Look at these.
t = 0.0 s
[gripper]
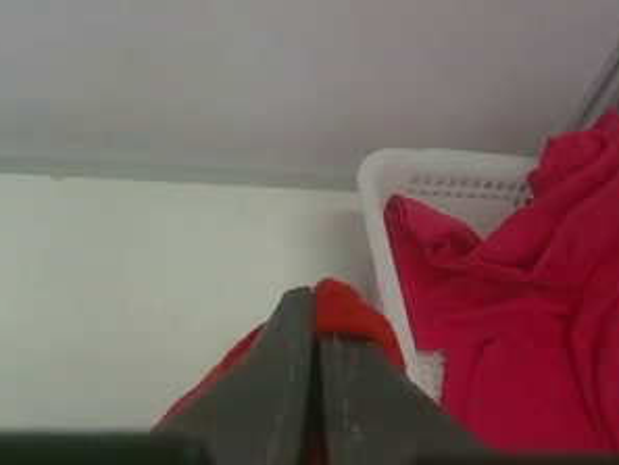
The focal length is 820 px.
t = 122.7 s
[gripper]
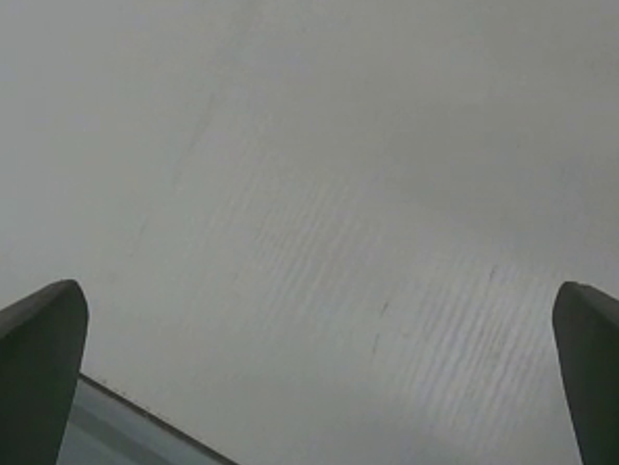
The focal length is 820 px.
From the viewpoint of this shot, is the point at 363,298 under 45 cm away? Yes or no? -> Yes.
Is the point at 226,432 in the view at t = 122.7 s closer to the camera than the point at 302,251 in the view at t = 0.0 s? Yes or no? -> Yes.
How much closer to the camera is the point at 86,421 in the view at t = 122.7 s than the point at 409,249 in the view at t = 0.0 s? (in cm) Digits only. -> 22.4
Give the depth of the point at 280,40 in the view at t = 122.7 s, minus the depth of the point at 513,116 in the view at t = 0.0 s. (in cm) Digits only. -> -34.0
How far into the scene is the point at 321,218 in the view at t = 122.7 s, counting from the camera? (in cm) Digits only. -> 36.9
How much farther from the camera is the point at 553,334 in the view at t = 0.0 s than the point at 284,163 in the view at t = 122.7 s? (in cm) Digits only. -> 27.1
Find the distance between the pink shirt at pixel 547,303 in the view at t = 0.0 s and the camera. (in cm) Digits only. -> 65.6
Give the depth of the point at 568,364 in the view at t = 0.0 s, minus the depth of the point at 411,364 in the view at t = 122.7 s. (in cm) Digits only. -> 29.4
